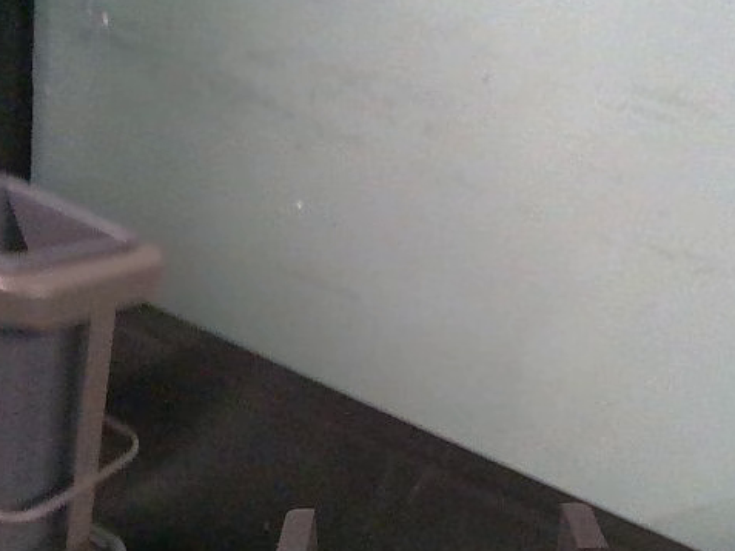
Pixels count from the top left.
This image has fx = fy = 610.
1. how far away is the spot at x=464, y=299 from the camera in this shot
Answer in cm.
75.5
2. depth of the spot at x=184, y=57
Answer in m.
0.806
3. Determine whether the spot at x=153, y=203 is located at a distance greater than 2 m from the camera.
nope
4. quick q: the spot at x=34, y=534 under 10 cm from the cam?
nope
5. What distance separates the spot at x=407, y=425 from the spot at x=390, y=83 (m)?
0.431
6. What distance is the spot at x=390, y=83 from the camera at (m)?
0.720
